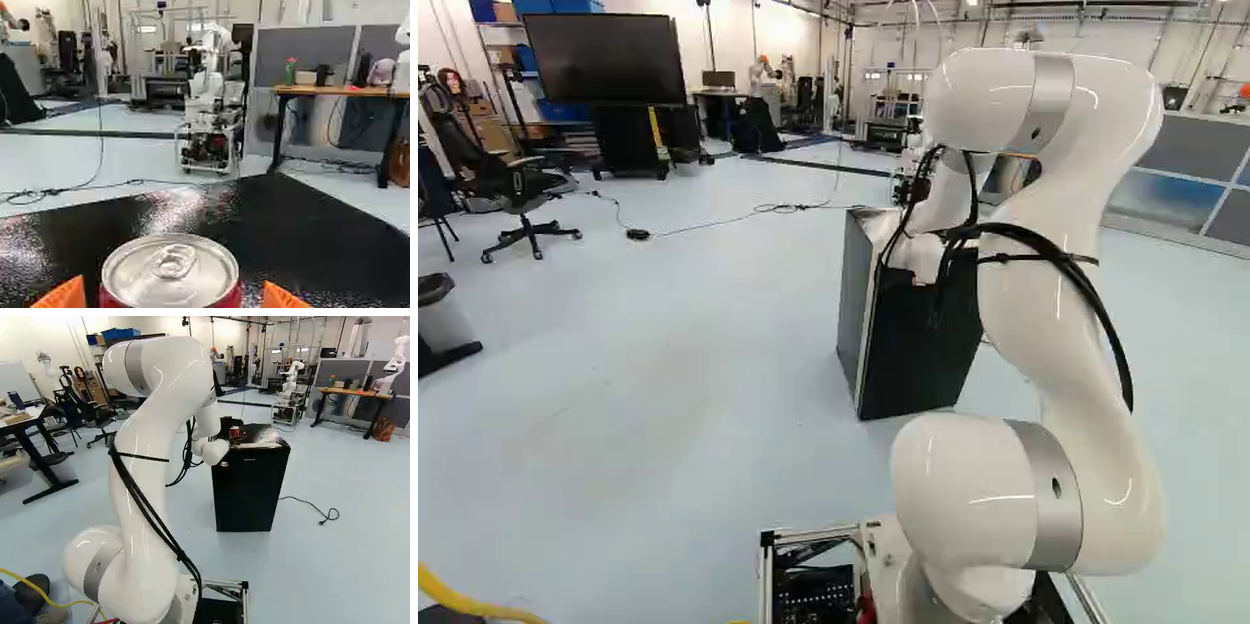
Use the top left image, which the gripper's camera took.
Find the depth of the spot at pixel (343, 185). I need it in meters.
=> roughly 2.88 meters
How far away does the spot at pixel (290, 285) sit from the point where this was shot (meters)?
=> roughly 0.30 meters
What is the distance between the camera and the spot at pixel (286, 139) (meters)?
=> roughly 3.57 meters
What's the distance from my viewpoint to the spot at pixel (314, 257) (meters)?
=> roughly 0.34 meters
